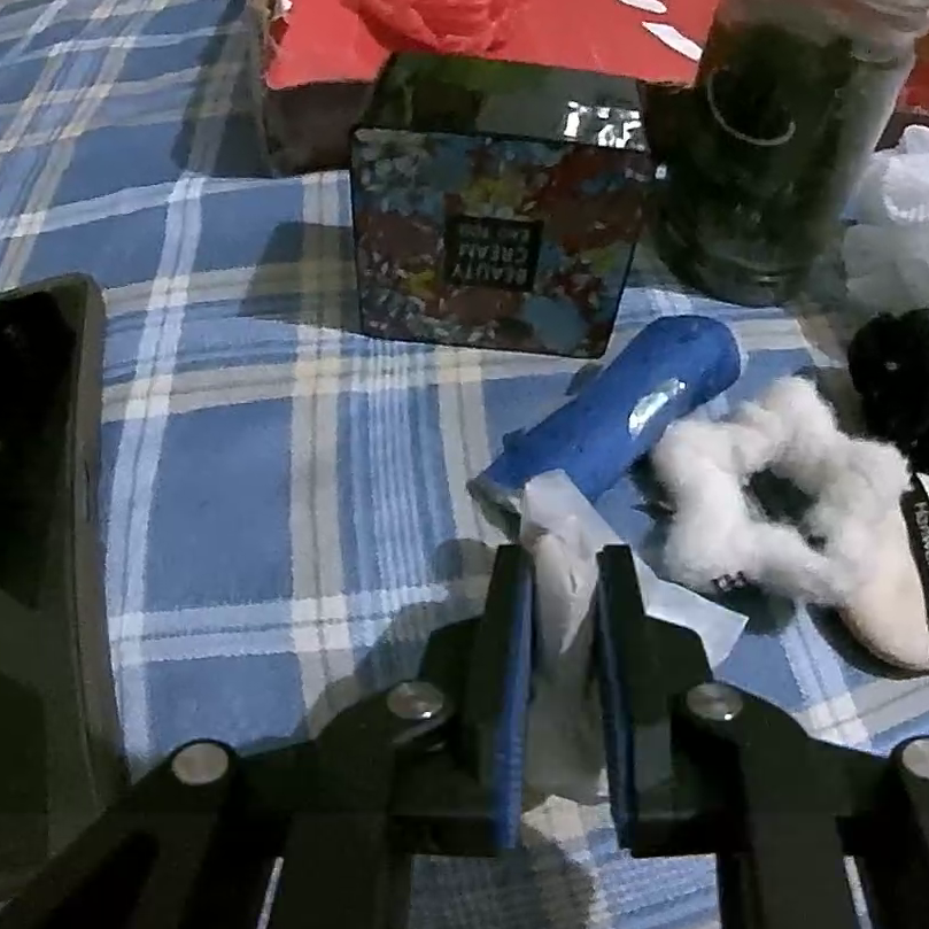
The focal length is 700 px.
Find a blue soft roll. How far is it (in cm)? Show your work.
Position in the image: (683, 361)
Opposite edges: (585, 388), (640, 456)
Apparent size = √((640 - 585)² + (456 - 388)²) = 87 px
Actual size ≈ 2.1 cm
Distance from the camera = focal length × actual size / apparent size = 700 × 2.1 / 87 = 16.9 cm
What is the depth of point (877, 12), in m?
0.139
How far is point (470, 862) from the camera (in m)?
0.109
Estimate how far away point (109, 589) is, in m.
0.129
